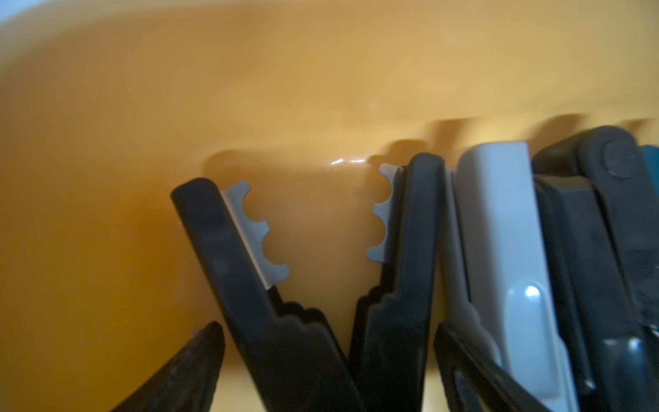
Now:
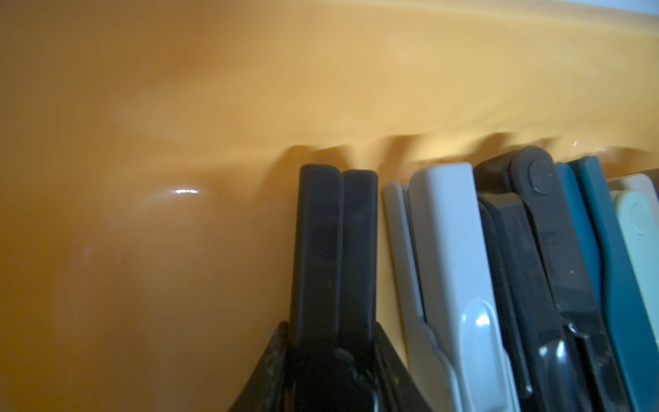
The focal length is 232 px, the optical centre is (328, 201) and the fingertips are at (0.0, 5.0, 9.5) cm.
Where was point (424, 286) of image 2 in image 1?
[470, 263]
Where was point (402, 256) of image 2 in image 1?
[448, 236]
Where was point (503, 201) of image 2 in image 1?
[567, 184]
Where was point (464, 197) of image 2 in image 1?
[516, 175]
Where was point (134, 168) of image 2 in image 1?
[205, 149]
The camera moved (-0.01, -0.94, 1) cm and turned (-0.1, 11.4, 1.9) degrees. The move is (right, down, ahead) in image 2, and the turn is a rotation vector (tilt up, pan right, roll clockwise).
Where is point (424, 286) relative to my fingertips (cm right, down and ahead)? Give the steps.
In image 1: (470, 263)
Lens distortion: small
Without the rotation = (470, 263) rotated by (0.1, -11.4, -1.9) degrees = (414, 253)
Parallax in y = 253 − 286 = -33 px
Pixels from centre = 253 − 201 = 52 px
Depth = (focal length × move down − pixels from centre × move ahead) ÷ parallax = (232 × (-0.94) − 52 × 1) ÷ (-33) = (-218.08 − 52) ÷ (-33) = -270.08 ÷ (-33) = 8.2 cm
Right of the camera ≈ 3.4 cm
Down from the camera ≈ 2.8 cm
Offset = (right, down, depth) − fingertips = (3.4, 2.8, 8.2) − (0.0, 5.0, 9.5) = (3.4, -2.2, -1.3) cm
Would the fingertips close on that exact spot? no
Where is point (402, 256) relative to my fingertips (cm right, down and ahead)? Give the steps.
In image 1: (448, 236)
Lens distortion: small
Without the rotation = (448, 236) rotated by (0.1, -11.4, -1.9) degrees = (395, 230)
Parallax in y = 230 − 256 = -26 px
Pixels from centre = 230 − 201 = 29 px
Depth = (focal length × move down − pixels from centre × move ahead) ÷ parallax = (232 × (-0.94) − 29 × 1) ÷ (-26) = (-218.08 − 29) ÷ (-26) = -247.08 ÷ (-26) = 9.5 cm
Right of the camera ≈ 3.1 cm
Down from the camera ≈ 2.1 cm
Offset = (right, down, depth) − fingertips = (3.1, 2.1, 9.5) − (0.0, 5.0, 9.5) = (3.1, -2.9, 0.0) cm
Would the fingertips close on that exact spot? no
